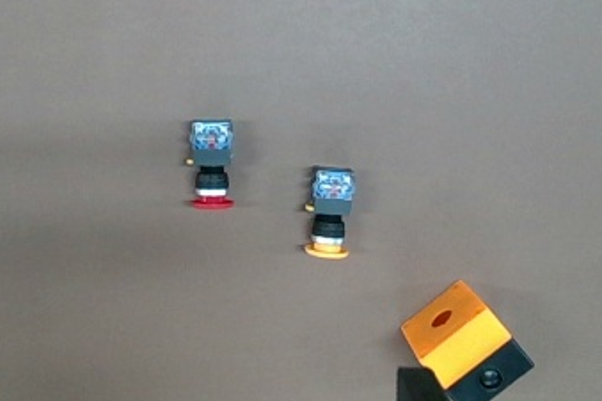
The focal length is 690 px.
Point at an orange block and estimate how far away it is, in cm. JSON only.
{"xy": [451, 338], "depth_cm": 55.7}
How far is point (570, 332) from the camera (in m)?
0.630
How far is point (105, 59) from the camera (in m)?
0.610
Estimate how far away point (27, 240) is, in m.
0.630
